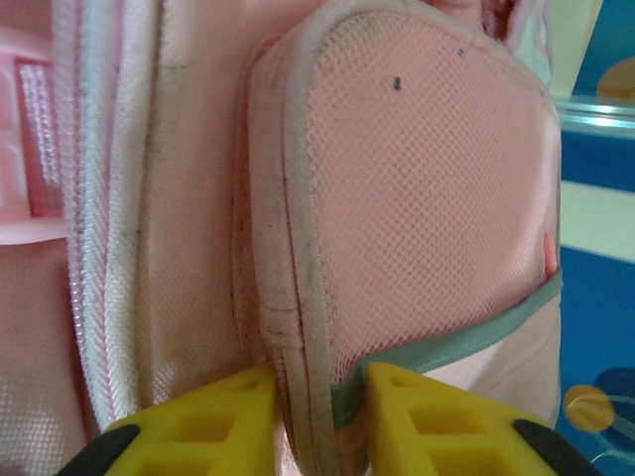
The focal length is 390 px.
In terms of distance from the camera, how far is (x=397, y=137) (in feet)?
0.31

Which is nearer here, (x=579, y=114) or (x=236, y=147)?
(x=236, y=147)

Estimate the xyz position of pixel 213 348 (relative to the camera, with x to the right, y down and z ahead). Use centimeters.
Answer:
(-2.3, 2.5, 8.6)

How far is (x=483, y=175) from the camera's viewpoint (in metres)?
0.12

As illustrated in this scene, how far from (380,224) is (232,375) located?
0.05 m

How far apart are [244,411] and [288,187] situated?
4.1cm

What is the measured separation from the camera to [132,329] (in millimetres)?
72

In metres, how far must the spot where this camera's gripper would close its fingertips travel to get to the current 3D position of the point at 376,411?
0.02

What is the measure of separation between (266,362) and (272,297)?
0.02 metres

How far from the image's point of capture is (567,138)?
0.67 meters

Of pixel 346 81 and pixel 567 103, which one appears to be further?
pixel 567 103

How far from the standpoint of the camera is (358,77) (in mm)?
85

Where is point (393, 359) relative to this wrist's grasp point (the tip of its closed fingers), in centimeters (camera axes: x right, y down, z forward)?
(1.7, -0.5, 0.3)

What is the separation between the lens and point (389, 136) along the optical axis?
93 millimetres

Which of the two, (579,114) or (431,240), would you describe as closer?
(431,240)

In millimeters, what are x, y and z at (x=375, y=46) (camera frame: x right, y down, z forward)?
(13, -43, 87)

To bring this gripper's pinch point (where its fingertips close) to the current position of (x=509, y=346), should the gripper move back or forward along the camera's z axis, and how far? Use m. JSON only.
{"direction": "forward", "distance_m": 0.061}

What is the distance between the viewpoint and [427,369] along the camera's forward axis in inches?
4.19

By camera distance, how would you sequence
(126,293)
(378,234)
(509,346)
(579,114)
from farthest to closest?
1. (579,114)
2. (509,346)
3. (378,234)
4. (126,293)

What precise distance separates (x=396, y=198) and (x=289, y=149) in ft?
0.11

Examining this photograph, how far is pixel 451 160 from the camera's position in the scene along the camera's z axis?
0.359ft

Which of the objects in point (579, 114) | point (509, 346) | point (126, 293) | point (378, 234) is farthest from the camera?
point (579, 114)

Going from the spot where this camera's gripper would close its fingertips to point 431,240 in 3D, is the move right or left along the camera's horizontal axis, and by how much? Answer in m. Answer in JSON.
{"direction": "right", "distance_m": 0.029}

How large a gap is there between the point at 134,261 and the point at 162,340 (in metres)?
0.02

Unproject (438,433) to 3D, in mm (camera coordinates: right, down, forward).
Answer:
(22, 36, 71)

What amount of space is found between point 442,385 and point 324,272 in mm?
32

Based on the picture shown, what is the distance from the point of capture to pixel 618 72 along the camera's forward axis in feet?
1.87
